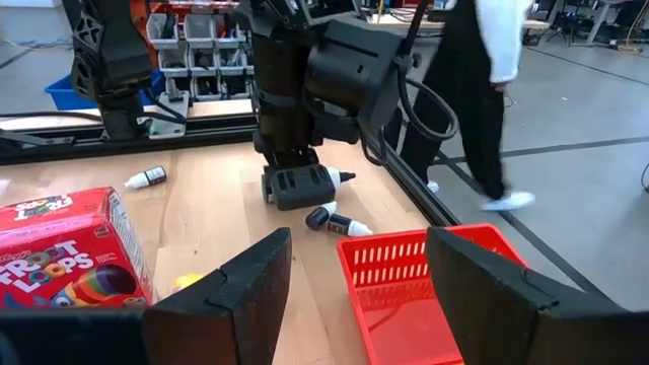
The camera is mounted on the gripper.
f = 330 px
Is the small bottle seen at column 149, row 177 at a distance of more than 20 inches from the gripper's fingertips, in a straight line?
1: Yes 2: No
2
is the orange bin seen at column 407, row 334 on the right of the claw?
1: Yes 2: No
1
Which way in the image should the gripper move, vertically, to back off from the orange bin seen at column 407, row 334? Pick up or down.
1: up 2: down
1
